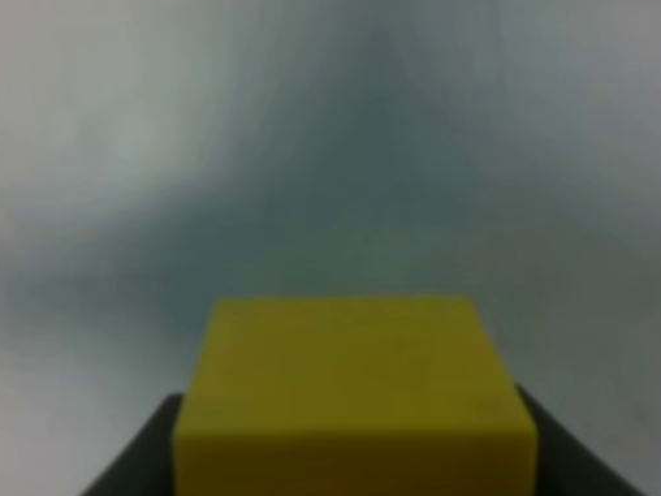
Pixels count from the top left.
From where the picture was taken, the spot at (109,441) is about 0.167 meters away.
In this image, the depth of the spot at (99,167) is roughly 0.155 meters.
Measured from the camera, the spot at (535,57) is 0.151 meters away.
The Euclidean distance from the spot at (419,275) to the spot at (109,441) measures 0.075 meters.
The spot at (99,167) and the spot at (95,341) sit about 0.036 meters from each other.
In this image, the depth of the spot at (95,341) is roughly 0.163 meters.
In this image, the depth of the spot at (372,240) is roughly 0.160 meters.
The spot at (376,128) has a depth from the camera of 0.154 meters.
